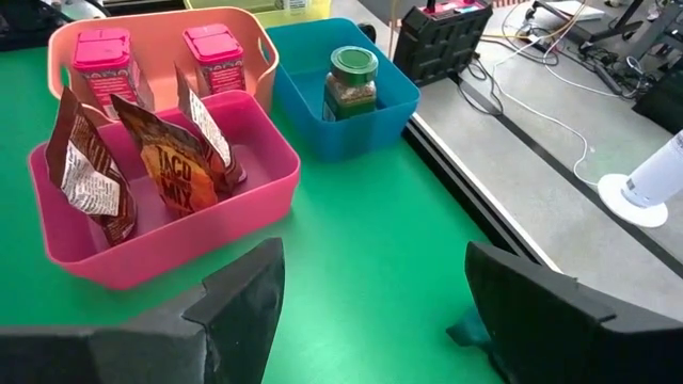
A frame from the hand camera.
(1) hey, quick one: which side does the orange bin at (155, 28) need to scoot toward to be centred horizontally in the picture?
Options: left | right
Solution: right
(2) Someone wants to drag the pink bin at (169, 240) to the blue bin at (343, 139). Do they drag it right or left in the picture?
Options: left | right
Solution: right
(3) From the viewpoint of the camera, is the orange bin at (155, 28) to the right or left of the green-topped jar?
Options: right | left
Solution: left
(4) In the image, is the orange bin at (155, 28) down or up with respect to the blue bin at (343, 139)?
Options: down | up
Solution: up
(5) Determine whether a 6 cm forward translation of the gripper moves the fingertips beyond the point level with the pink bin at (169, 240).
Options: Yes | No
Solution: No
(6) Does moving the pink bin at (169, 240) to where the orange bin at (155, 28) is mean moving it farther from the camera or closer to the camera?
Options: closer | farther
Solution: farther
(7) Which direction on screen, down or up, brings the green-topped jar to the orange bin at (155, 28)?
Options: up | down
Solution: up
